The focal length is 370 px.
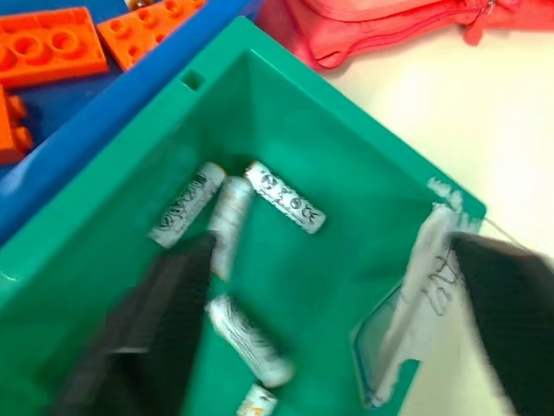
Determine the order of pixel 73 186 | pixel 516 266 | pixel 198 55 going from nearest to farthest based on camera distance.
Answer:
1. pixel 516 266
2. pixel 73 186
3. pixel 198 55

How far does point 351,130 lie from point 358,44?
0.13 m

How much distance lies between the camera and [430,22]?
0.855ft

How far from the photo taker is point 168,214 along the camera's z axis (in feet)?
0.55

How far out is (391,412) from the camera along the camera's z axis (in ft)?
0.38

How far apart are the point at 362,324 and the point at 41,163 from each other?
12.9 centimetres

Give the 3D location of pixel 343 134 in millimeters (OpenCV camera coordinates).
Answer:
(26, -29, 142)

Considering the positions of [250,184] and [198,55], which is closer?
[198,55]

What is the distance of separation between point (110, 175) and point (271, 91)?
0.235 ft

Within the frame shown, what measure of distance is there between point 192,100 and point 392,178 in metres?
0.08

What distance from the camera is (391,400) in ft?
0.38

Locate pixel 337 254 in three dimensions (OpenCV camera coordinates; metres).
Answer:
(0.033, 0.026, 0.201)

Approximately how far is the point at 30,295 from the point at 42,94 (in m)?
0.12

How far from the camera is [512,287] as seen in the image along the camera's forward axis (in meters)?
0.07

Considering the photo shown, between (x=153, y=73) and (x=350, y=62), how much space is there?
0.506ft

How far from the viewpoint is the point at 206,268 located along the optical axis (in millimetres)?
85

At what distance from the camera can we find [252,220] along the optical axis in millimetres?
196

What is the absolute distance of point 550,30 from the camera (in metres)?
0.32

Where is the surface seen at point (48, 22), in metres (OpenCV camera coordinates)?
(-0.109, -0.089, 0.174)

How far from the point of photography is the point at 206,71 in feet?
0.41

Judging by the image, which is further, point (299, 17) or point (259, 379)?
point (299, 17)

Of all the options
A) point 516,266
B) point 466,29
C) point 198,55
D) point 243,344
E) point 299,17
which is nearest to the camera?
point 516,266

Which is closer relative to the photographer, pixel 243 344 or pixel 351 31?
pixel 243 344
